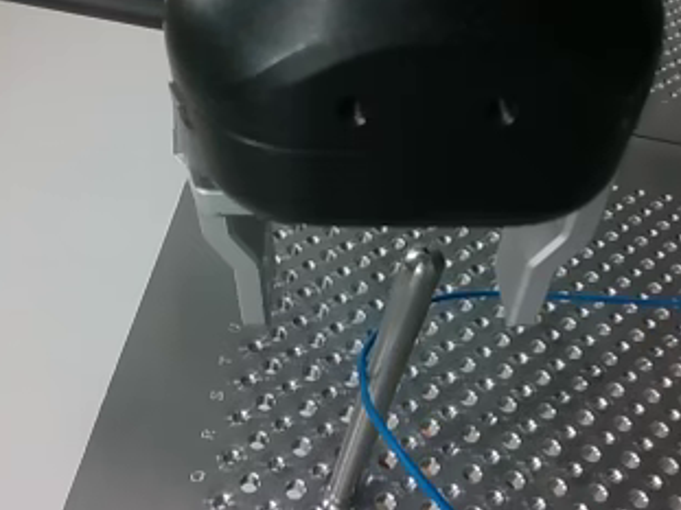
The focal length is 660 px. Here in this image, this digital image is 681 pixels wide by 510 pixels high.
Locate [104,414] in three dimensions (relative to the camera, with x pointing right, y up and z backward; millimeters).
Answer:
(-106, -72, -299)

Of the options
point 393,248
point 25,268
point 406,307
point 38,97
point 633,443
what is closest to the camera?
point 406,307

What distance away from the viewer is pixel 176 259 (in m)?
0.36

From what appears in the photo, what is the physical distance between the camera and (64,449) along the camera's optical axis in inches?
11.41

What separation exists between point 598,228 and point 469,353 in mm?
150

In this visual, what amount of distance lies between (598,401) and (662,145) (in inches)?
10.13

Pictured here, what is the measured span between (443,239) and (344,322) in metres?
0.09

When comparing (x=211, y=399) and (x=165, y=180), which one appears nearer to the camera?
(x=211, y=399)

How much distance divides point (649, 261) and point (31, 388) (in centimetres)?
36.4

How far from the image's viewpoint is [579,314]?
15.32 inches

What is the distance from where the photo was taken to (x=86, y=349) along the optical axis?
0.33 m

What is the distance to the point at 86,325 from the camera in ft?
1.10

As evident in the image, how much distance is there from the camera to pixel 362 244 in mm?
395

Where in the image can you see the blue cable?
[640,303]

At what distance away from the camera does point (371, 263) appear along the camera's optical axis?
1.266ft

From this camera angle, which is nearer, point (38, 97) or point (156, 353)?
point (156, 353)

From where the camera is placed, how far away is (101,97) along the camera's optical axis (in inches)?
19.32

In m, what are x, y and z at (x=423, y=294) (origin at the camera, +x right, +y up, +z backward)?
(0.023, -0.011, -0.181)
